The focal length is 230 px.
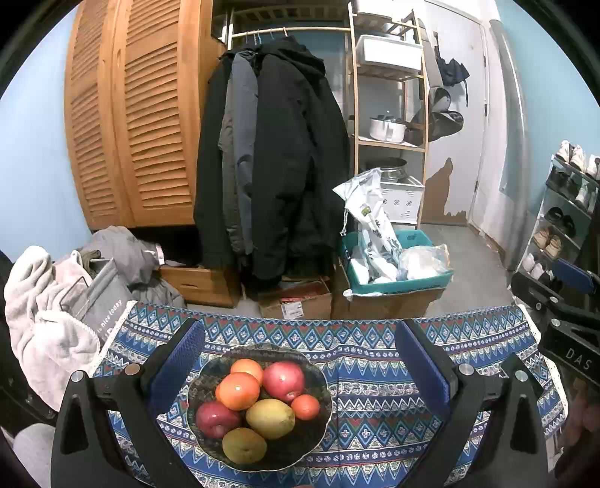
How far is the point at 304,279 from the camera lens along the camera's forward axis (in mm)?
961

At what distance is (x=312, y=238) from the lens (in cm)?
74.6

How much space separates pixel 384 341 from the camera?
431 mm

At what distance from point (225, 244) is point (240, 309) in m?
0.408

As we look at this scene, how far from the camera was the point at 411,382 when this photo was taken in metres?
0.354

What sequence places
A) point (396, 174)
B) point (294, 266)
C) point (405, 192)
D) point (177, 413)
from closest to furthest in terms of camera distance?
1. point (177, 413)
2. point (405, 192)
3. point (396, 174)
4. point (294, 266)

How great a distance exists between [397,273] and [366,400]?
45.1 centimetres

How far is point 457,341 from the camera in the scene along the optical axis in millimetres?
406

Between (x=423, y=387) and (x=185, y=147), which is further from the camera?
(x=185, y=147)

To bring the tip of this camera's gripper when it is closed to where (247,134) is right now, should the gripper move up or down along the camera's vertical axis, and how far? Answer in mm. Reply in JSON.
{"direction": "up", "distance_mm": 350}

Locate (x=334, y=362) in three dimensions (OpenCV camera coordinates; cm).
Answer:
(6.7, 20.3, 39.0)

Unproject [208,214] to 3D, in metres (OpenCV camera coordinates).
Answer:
(-0.274, -0.117, 0.658)

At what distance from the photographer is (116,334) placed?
1.346ft

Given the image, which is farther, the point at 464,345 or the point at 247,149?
the point at 247,149

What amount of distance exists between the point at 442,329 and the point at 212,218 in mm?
692

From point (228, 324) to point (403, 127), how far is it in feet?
2.961

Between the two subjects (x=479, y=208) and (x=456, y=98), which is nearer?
(x=456, y=98)

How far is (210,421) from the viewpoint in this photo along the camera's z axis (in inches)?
10.21

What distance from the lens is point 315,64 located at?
1.840ft

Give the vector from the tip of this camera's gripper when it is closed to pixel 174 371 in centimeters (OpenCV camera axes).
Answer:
(-5.0, 1.3, -5.6)

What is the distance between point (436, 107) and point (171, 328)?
118.7 cm

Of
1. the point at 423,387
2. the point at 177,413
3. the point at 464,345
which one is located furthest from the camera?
the point at 464,345

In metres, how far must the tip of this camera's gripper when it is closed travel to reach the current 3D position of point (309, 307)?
0.732

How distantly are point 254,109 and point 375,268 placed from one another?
586 mm

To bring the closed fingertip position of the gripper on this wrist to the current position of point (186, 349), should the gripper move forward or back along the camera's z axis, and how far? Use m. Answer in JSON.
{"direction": "back", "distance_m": 0.043}

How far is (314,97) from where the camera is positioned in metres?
0.573

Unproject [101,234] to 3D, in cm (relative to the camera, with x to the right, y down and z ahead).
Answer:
(-75.6, -7.0, 64.1)
